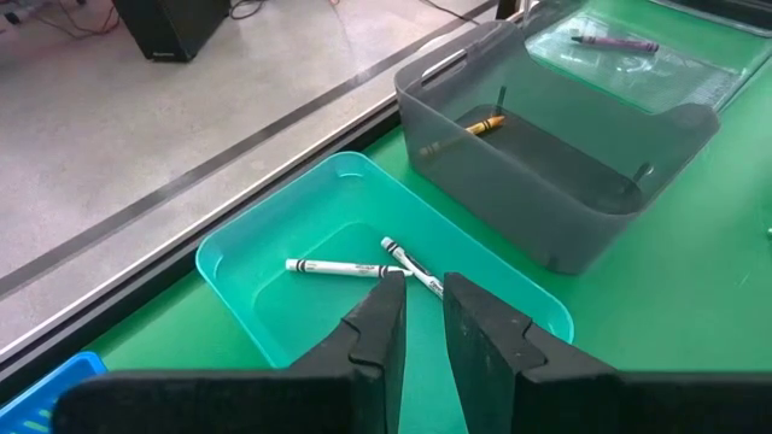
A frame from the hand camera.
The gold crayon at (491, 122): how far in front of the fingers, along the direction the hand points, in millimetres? 277 millimetres
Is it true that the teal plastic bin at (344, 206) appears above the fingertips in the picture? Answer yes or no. yes
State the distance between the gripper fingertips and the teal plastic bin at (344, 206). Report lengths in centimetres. 20 centimetres
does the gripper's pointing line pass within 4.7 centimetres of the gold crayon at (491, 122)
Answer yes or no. no
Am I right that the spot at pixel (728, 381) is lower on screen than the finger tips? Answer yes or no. yes
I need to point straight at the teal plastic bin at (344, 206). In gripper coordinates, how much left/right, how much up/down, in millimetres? left 45 millimetres, down 37 millimetres
